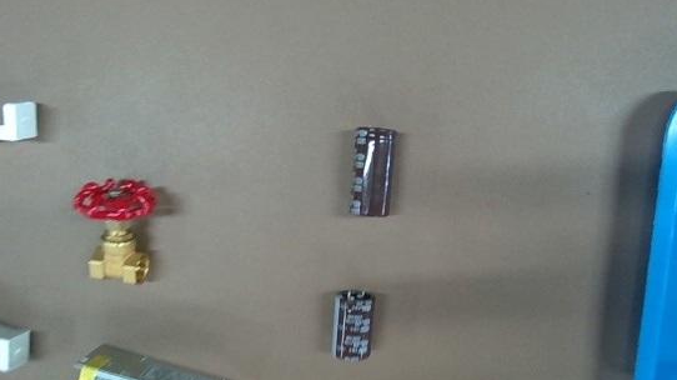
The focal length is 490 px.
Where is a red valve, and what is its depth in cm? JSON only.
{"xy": [125, 200], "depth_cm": 33.0}
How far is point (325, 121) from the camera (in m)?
0.356
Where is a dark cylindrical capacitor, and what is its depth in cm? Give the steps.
Pixel: (375, 144)
Edge pixels: (370, 215), (376, 127)
Apparent size = sqrt((376 - 370)^2 + (215 - 127)^2) = 88 px
Actual size ≈ 6.0 cm
Depth = focal length * actual size / apparent size = 490 * 6.0 / 88 = 33.4 cm
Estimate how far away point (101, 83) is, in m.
0.348
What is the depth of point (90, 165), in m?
0.358
